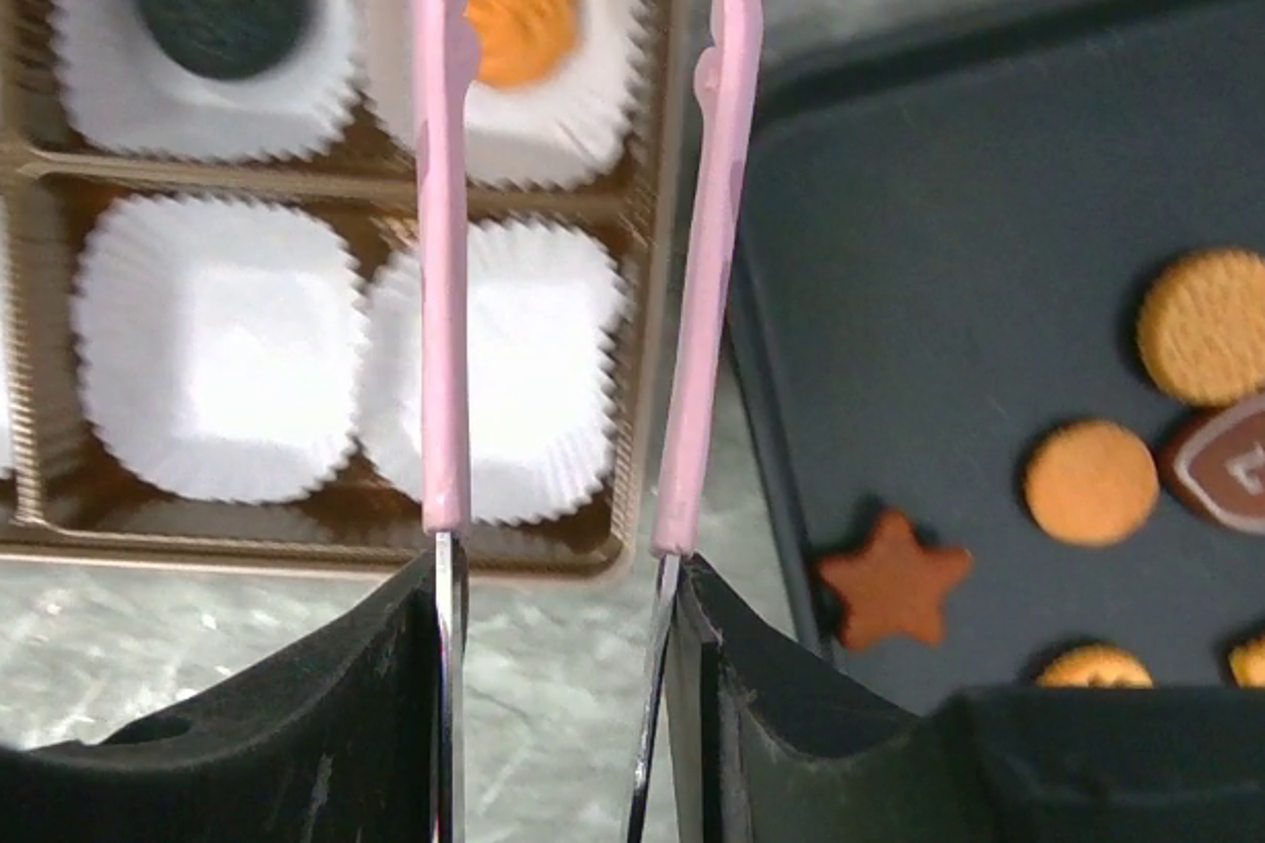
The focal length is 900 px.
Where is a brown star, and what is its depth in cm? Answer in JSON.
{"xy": [895, 576], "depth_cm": 29.2}
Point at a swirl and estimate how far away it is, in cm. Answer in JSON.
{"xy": [521, 11], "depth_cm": 24.2}
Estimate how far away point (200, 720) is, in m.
0.078
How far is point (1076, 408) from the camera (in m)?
0.297
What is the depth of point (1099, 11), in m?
0.258
